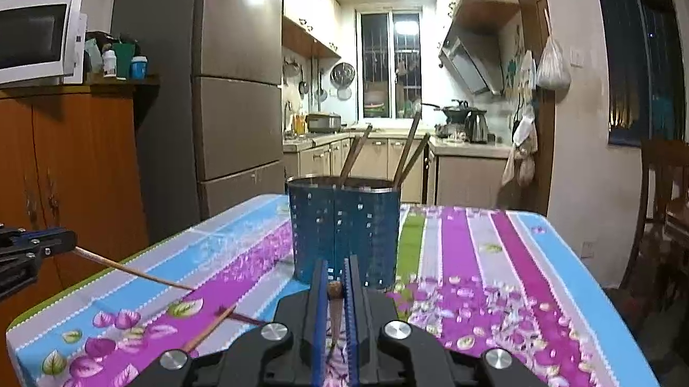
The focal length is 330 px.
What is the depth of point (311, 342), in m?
0.078
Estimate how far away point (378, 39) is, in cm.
349.8
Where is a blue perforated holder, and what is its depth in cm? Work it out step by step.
Pixel: (353, 219)
Edge pixels: (293, 229), (398, 235)
Size in pixels = sqrt((398 - 293)^2 + (235 - 229)^2) = 105 px
Real size: about 13.9 cm
Depth = focal length * real size / size in pixels = 330 * 13.9 / 105 = 43.7 cm
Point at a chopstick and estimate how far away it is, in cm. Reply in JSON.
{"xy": [180, 285], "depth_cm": 41.8}
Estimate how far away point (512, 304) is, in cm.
35.8
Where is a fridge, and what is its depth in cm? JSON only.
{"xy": [201, 7], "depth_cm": 88.8}
